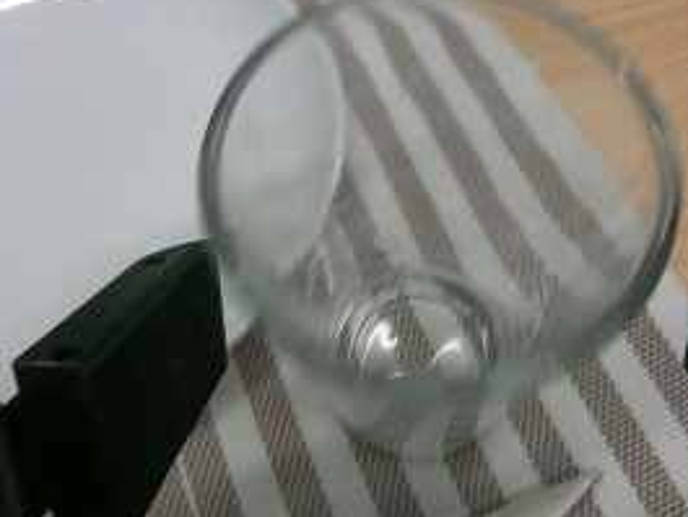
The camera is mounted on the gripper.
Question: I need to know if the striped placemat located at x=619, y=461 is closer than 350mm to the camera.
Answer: Yes.

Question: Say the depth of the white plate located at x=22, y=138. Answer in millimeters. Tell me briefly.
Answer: About 216mm from the camera.

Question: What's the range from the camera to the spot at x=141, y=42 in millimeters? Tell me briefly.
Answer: 227mm from the camera.

